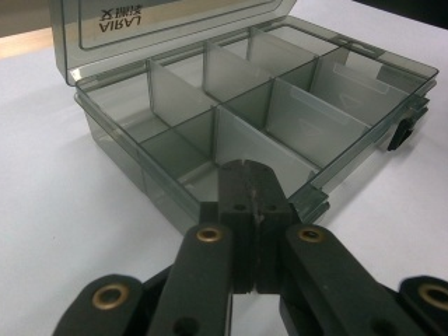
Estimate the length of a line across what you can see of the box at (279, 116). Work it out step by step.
Actual size ≈ 20.6 cm
Opposite edges: (87, 116), (422, 116)
Size in pixels = 422 - 87 = 335 px
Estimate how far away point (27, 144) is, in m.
0.189
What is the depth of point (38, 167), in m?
0.176
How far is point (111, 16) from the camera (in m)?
0.145
